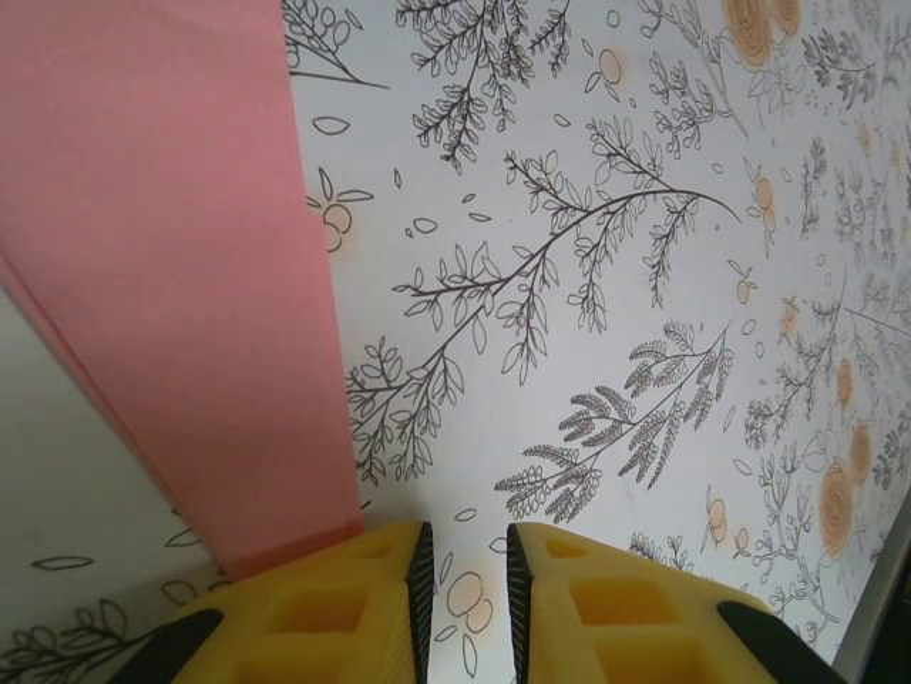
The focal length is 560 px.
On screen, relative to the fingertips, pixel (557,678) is lower.
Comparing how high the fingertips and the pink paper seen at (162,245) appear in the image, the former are lower.
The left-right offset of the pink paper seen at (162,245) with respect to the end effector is 4 cm left.
